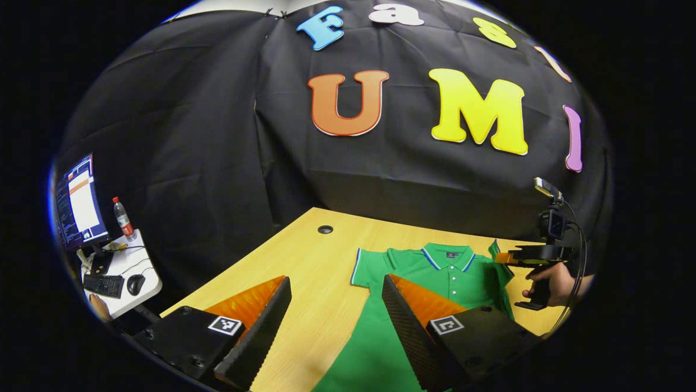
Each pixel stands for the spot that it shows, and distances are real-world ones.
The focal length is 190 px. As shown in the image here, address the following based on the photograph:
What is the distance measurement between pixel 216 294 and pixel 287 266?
0.197 meters

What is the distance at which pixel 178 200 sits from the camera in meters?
0.479

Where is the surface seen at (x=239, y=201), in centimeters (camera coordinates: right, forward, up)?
(-44.4, 68.7, -2.4)

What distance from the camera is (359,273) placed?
1.333ft

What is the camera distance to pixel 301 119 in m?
0.643

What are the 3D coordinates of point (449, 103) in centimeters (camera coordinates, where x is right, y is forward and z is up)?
(31.1, 45.0, 32.0)

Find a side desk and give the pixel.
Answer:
(127, 277)

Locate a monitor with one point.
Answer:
(77, 203)

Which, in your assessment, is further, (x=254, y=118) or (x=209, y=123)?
(x=254, y=118)

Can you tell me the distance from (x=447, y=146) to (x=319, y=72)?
0.542 metres

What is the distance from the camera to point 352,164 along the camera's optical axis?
0.638 m

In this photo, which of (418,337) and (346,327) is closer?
(418,337)

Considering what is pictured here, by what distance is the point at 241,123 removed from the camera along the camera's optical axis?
1.999 ft

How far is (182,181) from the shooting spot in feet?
1.563

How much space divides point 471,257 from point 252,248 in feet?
2.870

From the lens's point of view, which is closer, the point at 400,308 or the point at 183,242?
the point at 400,308

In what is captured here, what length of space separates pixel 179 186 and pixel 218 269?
1.515 ft

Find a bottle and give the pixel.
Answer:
(123, 217)

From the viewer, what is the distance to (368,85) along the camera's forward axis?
52.5 centimetres

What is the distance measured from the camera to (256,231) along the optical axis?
2.528 ft
